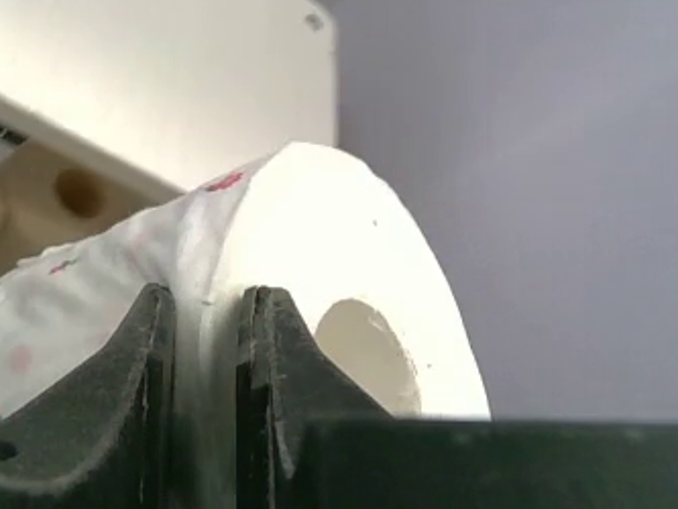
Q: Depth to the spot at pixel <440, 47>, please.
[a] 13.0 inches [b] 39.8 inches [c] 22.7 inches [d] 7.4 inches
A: c
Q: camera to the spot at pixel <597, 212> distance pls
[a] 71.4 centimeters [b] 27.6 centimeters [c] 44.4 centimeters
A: c
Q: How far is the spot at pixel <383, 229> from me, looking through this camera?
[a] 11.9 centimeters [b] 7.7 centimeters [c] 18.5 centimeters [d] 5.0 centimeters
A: c
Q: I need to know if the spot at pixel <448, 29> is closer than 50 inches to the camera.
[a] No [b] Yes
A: b
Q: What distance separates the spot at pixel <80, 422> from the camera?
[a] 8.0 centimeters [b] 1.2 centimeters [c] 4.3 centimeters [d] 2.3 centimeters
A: a
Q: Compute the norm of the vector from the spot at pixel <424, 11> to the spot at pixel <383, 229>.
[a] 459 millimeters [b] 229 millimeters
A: a
